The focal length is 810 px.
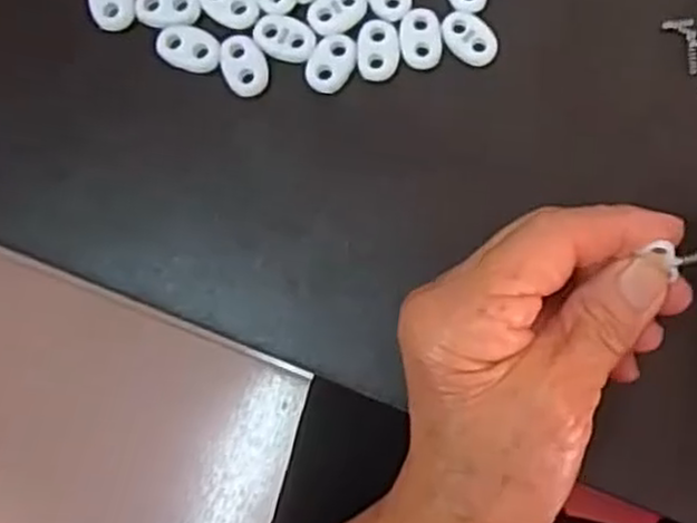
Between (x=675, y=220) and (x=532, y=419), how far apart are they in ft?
0.25

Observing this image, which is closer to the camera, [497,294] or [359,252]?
[497,294]

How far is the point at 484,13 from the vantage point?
0.954 ft

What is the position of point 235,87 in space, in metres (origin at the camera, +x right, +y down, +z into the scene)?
(-0.038, -0.063, 0.299)

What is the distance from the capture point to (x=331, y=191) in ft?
0.97

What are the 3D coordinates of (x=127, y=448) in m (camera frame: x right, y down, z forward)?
(-0.398, 0.350, 1.664)

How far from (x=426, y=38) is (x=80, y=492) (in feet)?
5.41

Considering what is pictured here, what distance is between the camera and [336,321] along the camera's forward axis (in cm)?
29.1

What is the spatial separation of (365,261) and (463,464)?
0.309 feet

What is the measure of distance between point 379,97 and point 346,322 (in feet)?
0.27

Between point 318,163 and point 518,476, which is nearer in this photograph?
point 518,476

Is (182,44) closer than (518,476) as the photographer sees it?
No

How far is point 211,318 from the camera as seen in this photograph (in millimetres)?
299

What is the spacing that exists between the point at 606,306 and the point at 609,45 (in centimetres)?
11.1

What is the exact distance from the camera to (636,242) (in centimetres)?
23.0

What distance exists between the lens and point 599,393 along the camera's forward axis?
22.7 centimetres

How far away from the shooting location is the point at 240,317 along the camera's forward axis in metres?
0.30

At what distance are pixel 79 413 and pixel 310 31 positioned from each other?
4.547 feet

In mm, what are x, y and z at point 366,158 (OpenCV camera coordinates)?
(8, -38, 297)

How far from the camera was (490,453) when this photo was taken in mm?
218

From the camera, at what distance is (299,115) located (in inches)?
11.78
